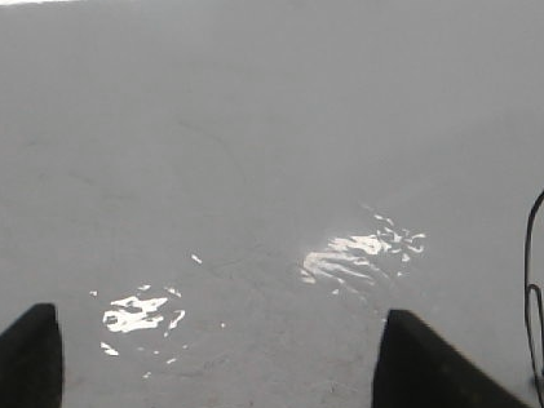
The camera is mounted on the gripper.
(1) How far into the scene is the surface at (365, 39), counting from the camera (mm)?
Solution: 291 millimeters
(2) How far into the scene is the surface at (16, 143), counting from the camera (mm)?
Solution: 209 millimeters
(3) How far into the scene is the surface at (520, 12), counting from the camera (mm)?
Solution: 347 millimeters
